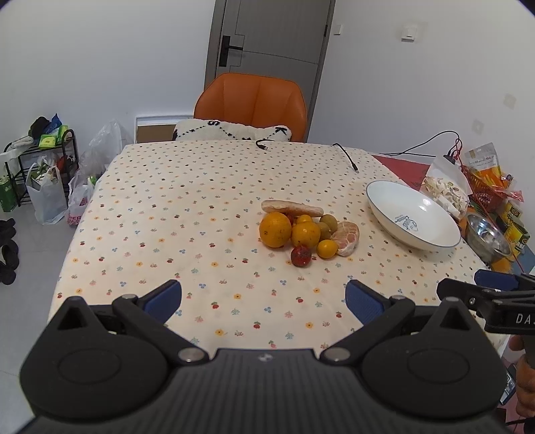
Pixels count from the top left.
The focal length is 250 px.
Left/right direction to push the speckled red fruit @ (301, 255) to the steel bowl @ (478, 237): right.
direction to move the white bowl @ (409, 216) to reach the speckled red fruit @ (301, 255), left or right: left
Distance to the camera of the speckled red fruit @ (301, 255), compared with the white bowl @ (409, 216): closer.
